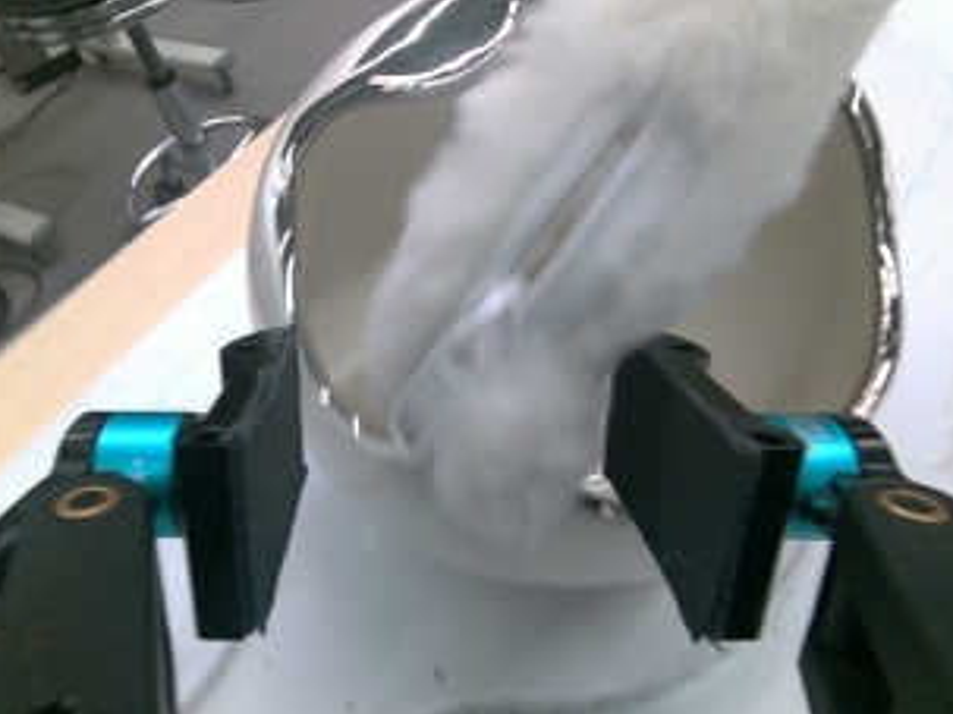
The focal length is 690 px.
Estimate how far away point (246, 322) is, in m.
0.258
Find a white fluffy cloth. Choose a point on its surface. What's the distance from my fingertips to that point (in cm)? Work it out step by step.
Where the fingertips would meet: pixel (454, 419), depth ≈ 11.4 cm
White fluffy cloth: pixel (624, 152), depth ≈ 7.3 cm
Ahead = object depth - fingertip depth = 7.3 - 11.4 = -4.1 cm
Right of the fingertips ≈ 1.5 cm
Down from the fingertips ≈ -3.1 cm
Distance = sqrt(ahead^2 + right^2 + down^2) = sqrt((-4.1)^2 + 1.5^2 + (-3.1)^2) = 5.4 cm
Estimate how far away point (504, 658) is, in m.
0.162
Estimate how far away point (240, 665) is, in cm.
17.4
